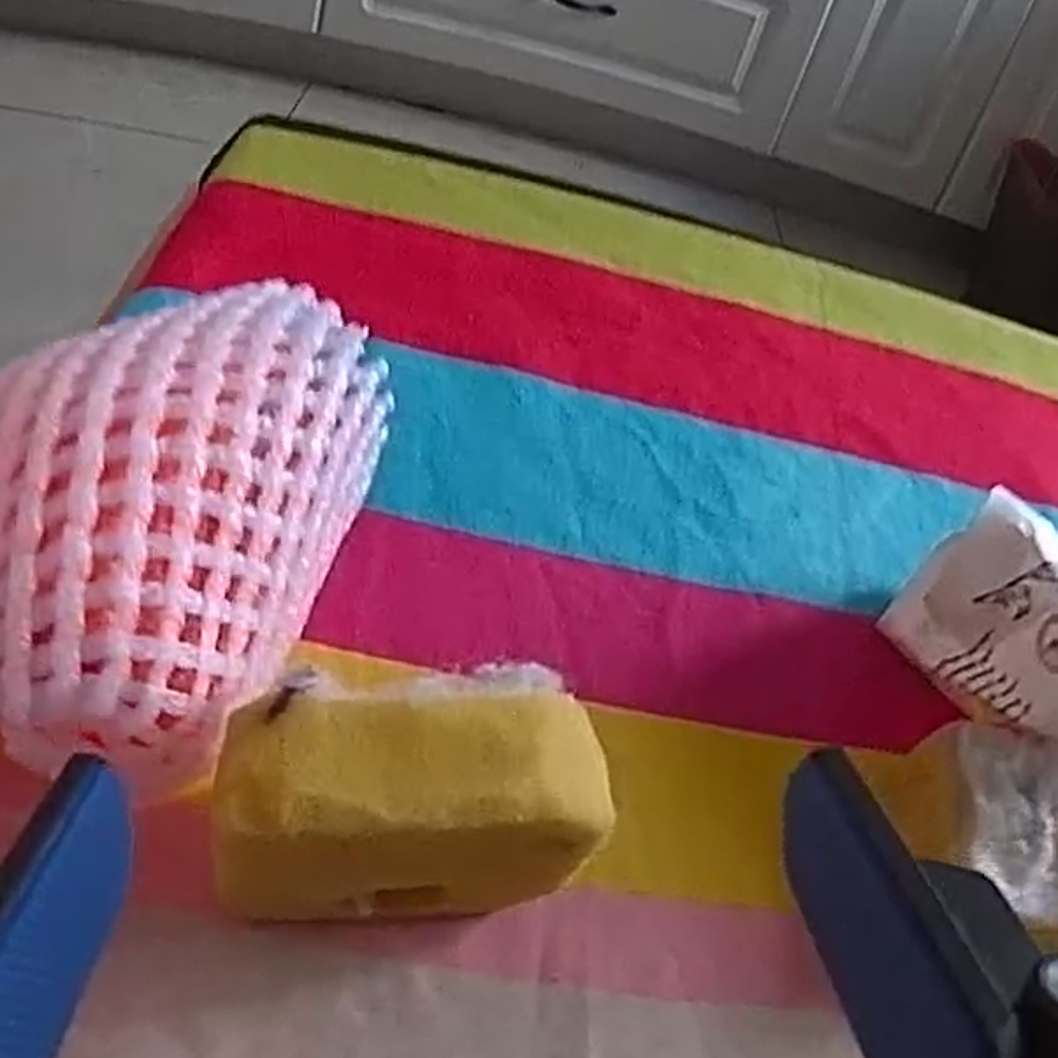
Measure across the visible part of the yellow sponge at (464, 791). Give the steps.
Real size ≈ 6.4 cm
Edges: (212, 802), (607, 785)
Size in the image = √((607 − 212)² + (802 − 785)²) = 395 px
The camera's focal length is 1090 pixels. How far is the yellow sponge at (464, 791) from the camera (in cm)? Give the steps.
Distance from the camera = focal length × real size ÷ size in the image = 1090 × 6.4 ÷ 395 = 17.7 cm
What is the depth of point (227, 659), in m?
0.182
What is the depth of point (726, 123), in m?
1.585
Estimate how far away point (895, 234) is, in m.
1.672
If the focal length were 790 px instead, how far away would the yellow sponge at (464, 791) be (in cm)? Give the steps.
Distance from the camera = focal length × real size ÷ size in the image = 790 × 6.4 ÷ 395 = 12.8 cm
